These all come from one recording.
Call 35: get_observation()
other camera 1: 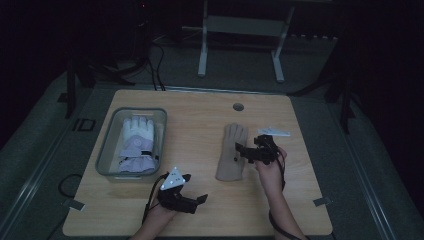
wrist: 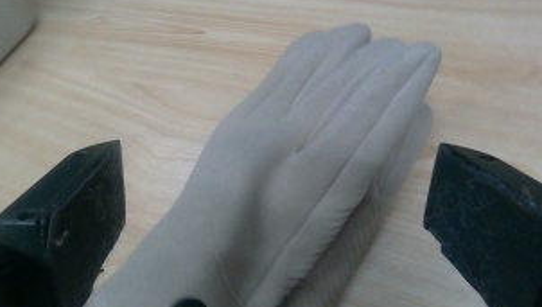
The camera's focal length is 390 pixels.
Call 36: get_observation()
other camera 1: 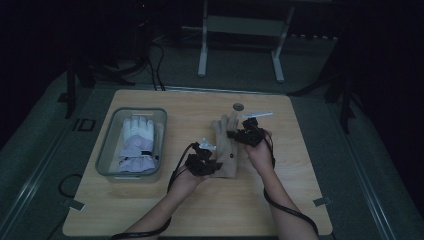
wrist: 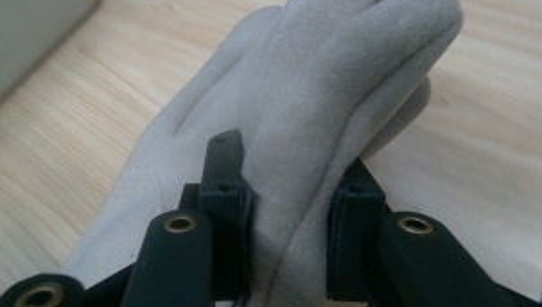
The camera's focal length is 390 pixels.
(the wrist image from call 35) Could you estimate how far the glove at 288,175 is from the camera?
16.6 cm
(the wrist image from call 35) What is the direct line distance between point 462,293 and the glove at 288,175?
8.2 cm
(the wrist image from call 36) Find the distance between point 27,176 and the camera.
22.5 cm
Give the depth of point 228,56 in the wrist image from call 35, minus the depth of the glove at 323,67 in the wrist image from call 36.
18.4 cm
